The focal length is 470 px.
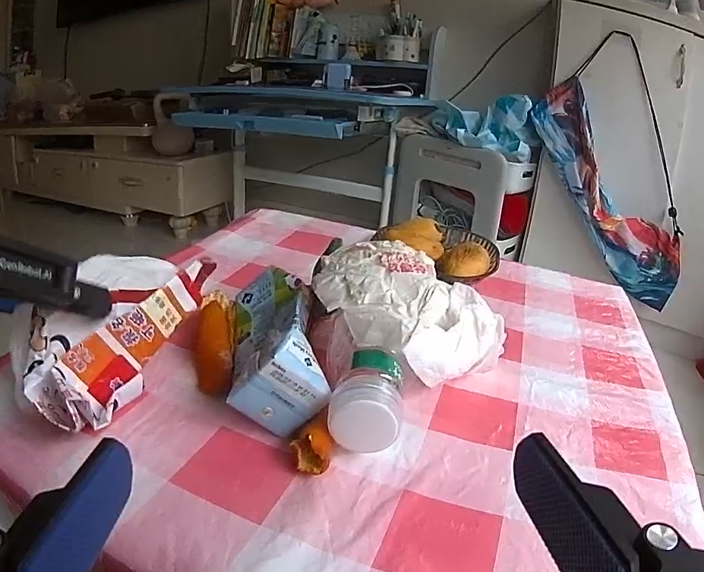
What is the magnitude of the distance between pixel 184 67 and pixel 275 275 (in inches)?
74.88

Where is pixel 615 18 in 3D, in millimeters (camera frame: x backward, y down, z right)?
(-973, -735, 728)

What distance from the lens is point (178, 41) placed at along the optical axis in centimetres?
179.3

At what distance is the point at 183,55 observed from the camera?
5.928 ft

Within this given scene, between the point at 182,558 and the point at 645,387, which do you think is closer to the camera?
the point at 182,558

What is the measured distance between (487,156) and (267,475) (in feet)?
3.757

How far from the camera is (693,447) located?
0.861 metres

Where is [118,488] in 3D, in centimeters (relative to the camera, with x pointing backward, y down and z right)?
(-9.5, 4.9, -5.6)

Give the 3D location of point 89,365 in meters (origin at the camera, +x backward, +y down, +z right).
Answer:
(-0.220, 0.042, -0.140)

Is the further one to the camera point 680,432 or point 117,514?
point 680,432

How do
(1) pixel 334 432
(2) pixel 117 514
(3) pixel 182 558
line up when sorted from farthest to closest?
(1) pixel 334 432 > (3) pixel 182 558 > (2) pixel 117 514

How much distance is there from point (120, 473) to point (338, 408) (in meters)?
0.148

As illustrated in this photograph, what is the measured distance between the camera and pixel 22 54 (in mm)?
2220

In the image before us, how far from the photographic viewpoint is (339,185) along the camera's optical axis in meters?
1.572

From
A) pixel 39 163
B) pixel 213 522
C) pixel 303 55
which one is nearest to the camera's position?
pixel 213 522

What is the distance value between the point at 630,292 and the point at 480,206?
19.93 inches

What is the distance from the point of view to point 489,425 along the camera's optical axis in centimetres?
28.6

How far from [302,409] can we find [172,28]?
6.933ft

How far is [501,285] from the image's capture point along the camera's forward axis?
1.616 feet

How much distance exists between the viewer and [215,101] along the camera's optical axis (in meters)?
1.337

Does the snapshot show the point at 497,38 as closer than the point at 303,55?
Yes

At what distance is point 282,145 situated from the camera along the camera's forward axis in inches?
67.02

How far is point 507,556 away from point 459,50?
153.8 cm
